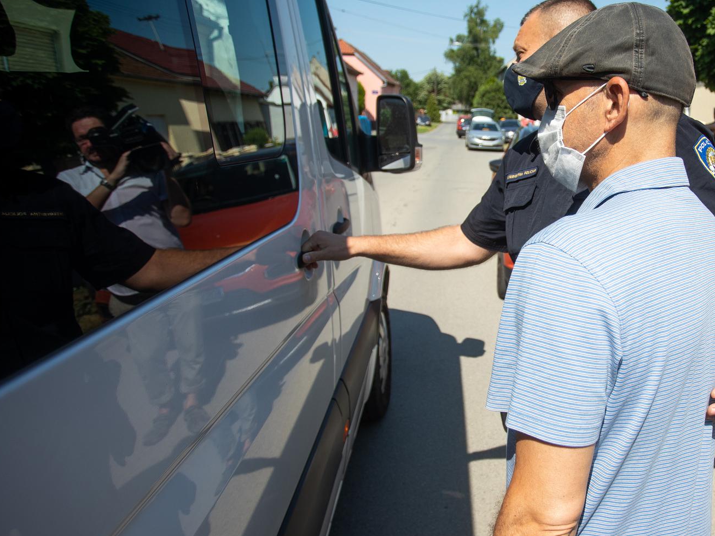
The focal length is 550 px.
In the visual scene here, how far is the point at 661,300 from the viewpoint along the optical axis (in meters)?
0.90

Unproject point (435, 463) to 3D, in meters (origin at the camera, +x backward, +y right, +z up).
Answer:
(-3.26, 0.46, -1.16)

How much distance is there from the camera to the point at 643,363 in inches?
36.0

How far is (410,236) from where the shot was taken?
87.2 inches

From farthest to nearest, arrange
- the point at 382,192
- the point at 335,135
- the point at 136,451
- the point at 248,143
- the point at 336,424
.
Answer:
1. the point at 382,192
2. the point at 335,135
3. the point at 336,424
4. the point at 248,143
5. the point at 136,451

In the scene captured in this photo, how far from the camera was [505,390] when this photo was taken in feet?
3.44

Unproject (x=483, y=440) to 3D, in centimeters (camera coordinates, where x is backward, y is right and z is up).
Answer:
(-346, 79, -108)

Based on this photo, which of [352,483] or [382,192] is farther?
[382,192]

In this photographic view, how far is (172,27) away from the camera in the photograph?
4.36 ft

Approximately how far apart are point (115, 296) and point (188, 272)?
0.19 m

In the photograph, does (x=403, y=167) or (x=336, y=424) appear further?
(x=403, y=167)

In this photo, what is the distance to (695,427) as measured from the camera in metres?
1.07

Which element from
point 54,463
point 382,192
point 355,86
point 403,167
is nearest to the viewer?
point 54,463

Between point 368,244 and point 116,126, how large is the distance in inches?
44.9

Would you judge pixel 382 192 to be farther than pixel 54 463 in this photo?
Yes

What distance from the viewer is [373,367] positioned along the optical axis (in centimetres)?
313

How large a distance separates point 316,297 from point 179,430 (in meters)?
0.92

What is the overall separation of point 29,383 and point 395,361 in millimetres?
3959

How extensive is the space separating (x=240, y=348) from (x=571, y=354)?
0.72 m

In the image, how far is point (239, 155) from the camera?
5.46 feet

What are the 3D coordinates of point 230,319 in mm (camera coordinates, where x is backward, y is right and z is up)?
(-1228, -277, -111)

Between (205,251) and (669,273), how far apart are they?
3.07 feet

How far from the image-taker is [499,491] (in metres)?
3.01
